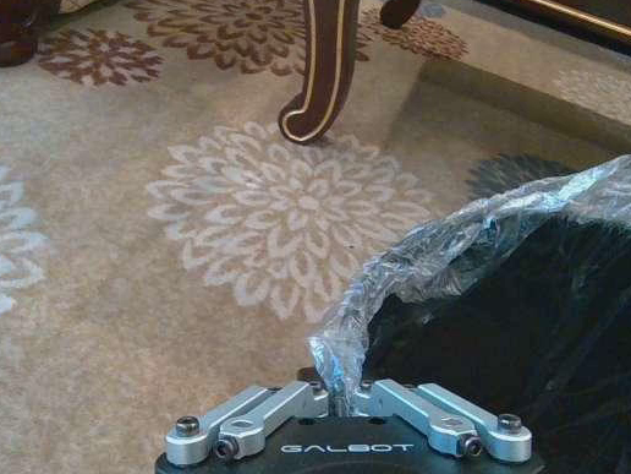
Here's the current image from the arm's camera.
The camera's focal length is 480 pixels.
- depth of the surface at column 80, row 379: 18.0 in.
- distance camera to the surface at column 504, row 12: 67.7 in.
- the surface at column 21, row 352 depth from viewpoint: 18.3 in.
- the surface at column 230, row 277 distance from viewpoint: 23.4 in.
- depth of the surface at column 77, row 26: 37.9 in.
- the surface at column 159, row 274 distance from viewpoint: 22.5 in.
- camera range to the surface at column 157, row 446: 16.9 in.
